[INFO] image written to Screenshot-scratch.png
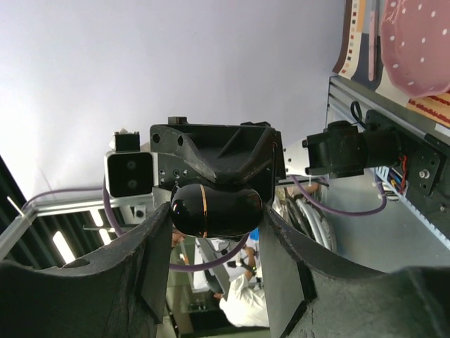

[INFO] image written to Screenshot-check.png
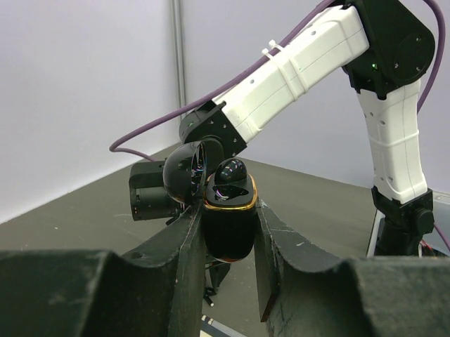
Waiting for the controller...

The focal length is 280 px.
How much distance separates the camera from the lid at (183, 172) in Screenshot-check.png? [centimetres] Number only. 10.9
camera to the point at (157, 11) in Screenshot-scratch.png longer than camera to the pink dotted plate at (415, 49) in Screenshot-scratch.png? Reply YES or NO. YES
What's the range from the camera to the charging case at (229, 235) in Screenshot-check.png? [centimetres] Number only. 10.7
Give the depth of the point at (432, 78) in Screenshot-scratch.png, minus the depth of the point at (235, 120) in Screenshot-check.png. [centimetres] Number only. 5.4
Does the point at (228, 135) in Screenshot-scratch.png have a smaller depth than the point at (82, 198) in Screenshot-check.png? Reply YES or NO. YES
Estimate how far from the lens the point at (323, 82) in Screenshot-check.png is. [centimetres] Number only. 76.1
